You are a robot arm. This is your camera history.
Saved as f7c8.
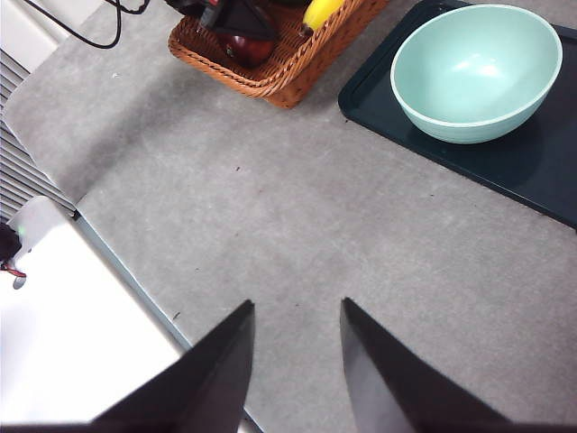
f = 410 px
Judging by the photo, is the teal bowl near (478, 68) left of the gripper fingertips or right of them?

Right.

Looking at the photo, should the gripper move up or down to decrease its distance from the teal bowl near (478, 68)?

Up.

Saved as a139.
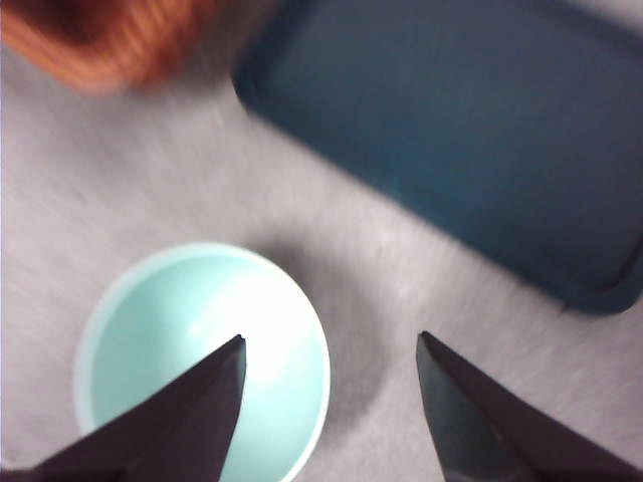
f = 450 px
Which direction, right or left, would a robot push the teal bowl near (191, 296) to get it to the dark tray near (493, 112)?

Right.

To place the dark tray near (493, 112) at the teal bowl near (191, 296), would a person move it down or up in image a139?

Down.

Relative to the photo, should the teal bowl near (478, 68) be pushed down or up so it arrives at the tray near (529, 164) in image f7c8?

Down.

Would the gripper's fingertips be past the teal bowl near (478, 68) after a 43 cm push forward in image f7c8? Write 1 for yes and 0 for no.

1

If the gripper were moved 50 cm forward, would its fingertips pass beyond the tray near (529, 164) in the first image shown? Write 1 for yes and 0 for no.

1

